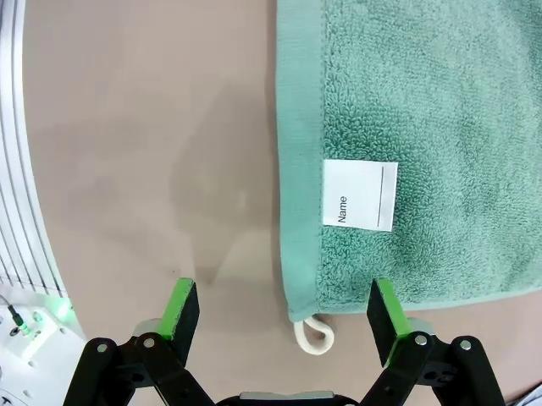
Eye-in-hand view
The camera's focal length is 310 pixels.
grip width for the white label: 32 millimetres
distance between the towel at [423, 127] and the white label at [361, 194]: 42 millimetres
